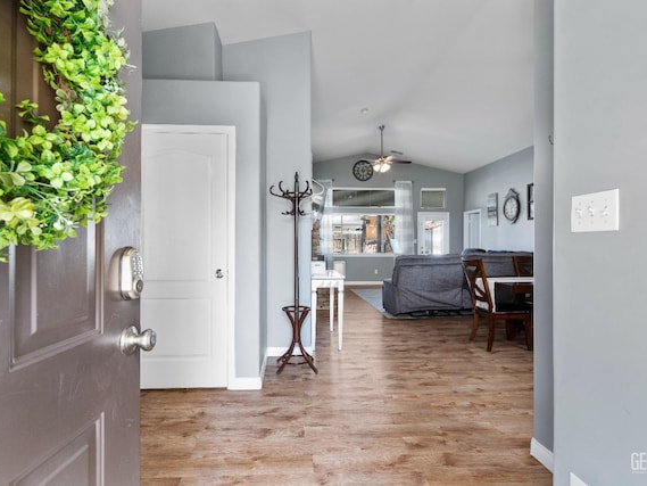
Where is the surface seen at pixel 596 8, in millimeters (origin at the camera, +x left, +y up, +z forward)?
(-820, 705, 1125)

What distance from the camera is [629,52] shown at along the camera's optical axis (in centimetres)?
102

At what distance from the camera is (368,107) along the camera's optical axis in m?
6.30

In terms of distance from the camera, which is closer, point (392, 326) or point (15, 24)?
point (15, 24)

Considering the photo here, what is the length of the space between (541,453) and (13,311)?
2.34m

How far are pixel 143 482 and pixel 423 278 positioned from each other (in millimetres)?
4326

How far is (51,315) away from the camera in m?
0.59

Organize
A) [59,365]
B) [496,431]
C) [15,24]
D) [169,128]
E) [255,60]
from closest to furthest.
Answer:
[15,24] → [59,365] → [496,431] → [169,128] → [255,60]

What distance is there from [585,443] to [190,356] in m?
2.45

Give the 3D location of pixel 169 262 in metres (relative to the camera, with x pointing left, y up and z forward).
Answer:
(1.17, -0.15, 2.73)

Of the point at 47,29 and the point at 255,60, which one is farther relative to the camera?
the point at 255,60

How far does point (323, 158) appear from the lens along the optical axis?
9716 mm

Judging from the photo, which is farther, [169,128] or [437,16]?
[437,16]

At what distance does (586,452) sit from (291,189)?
9.87ft

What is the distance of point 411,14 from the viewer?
3644mm

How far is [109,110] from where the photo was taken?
0.59 metres

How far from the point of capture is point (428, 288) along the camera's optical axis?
5347 mm

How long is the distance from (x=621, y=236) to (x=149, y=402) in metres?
2.80

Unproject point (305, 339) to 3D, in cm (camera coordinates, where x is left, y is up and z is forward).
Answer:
(19, -96, 364)

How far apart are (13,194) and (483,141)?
8.30 metres

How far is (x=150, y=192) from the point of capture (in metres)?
2.70

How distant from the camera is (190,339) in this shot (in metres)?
2.76

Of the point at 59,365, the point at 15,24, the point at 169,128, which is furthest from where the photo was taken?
the point at 169,128
